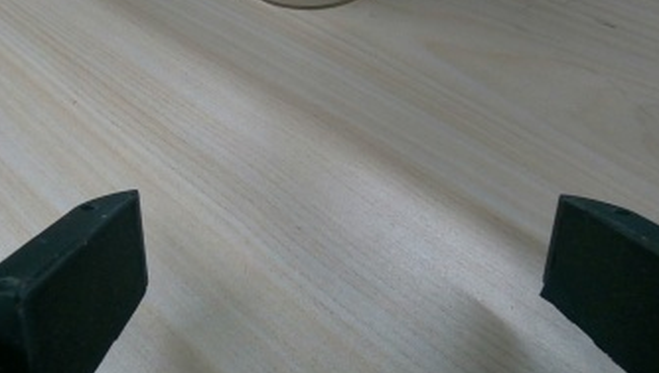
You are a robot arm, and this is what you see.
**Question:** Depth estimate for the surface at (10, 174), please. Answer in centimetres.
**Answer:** About 13cm from the camera.

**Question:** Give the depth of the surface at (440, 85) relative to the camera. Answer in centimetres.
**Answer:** Somewhere near 16cm.

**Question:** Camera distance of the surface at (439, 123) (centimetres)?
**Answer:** Close to 15cm.

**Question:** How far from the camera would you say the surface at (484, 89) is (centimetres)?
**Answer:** The camera is 16cm from the surface at (484, 89).

